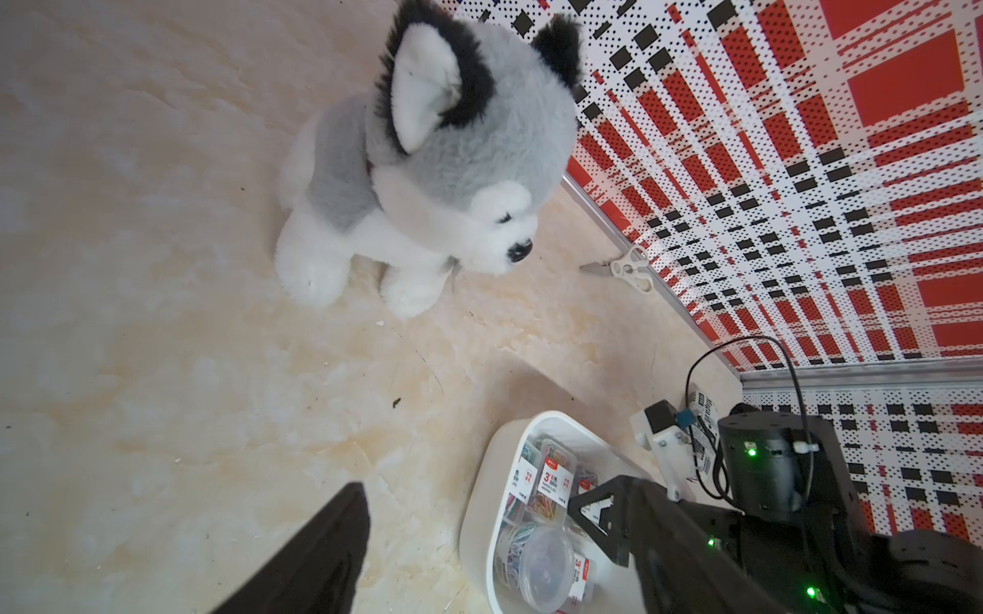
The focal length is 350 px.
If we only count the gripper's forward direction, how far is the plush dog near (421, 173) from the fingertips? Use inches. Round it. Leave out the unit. 4
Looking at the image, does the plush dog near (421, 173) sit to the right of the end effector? No
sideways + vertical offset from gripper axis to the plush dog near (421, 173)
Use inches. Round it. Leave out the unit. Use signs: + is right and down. (-1, -3)
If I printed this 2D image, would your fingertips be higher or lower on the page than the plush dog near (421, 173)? Lower
